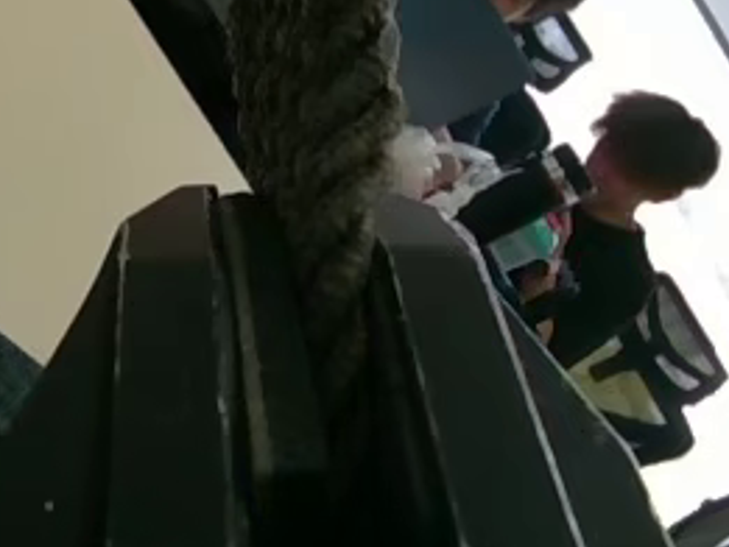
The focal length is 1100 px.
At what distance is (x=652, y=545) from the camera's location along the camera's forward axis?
0.211 feet

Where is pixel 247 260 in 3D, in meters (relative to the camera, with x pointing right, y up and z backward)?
(-0.008, 0.001, -0.074)

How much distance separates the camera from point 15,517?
0.201ft

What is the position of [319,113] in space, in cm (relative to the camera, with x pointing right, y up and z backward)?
(-0.3, 1.1, -7.6)

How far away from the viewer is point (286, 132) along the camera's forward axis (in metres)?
0.08

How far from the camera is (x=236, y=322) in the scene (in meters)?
0.07

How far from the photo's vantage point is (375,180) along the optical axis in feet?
0.24

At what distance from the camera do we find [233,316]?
0.07 meters

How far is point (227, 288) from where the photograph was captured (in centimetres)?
7.1

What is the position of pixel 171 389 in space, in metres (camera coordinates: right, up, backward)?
(-0.011, -0.007, -0.063)

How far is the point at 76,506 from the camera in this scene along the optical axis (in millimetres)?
61

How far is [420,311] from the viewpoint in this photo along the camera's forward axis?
0.07 metres
